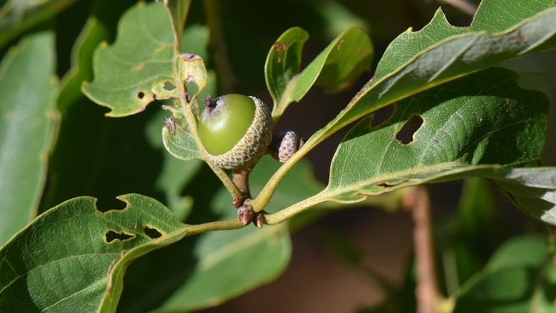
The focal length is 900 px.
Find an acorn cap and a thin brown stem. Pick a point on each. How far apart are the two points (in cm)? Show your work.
Acorn cap: pixel (249, 141), depth ≈ 17.5 cm
Thin brown stem: pixel (423, 264), depth ≈ 27.0 cm
Offset in the image plane ≈ 6.3 cm
Depth offset = 27.0 - 17.5 = 9.5 cm
Distance = √(offset in the image plane² + depth offset²) = √(6.3² + 9.5²) = 11.4 cm
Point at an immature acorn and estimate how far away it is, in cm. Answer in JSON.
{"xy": [235, 130], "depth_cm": 17.4}
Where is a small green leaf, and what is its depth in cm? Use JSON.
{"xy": [443, 135], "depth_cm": 17.5}
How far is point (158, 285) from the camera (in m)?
0.26
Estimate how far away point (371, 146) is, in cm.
17.7
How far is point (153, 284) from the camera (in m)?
0.26
